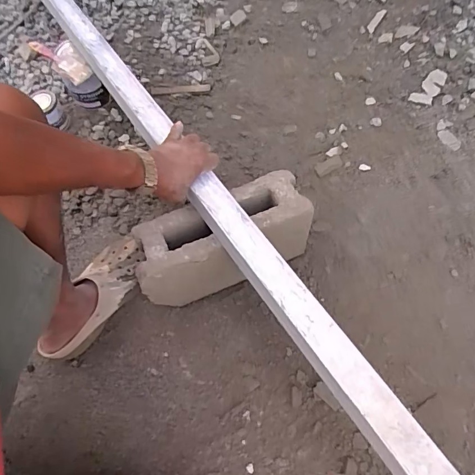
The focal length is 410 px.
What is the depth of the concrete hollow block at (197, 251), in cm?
73.1
